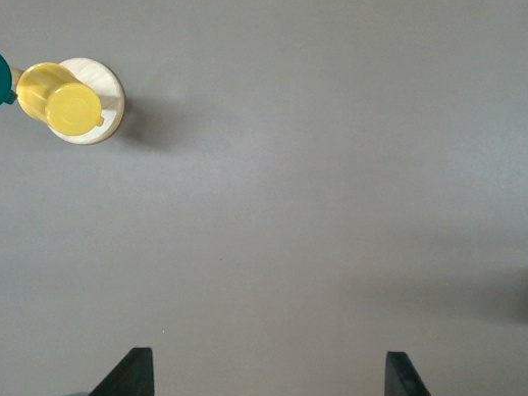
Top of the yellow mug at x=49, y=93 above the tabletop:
16.2 cm
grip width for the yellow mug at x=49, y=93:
6.5 cm
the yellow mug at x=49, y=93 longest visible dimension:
10.7 cm
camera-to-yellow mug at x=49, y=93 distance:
46.7 cm
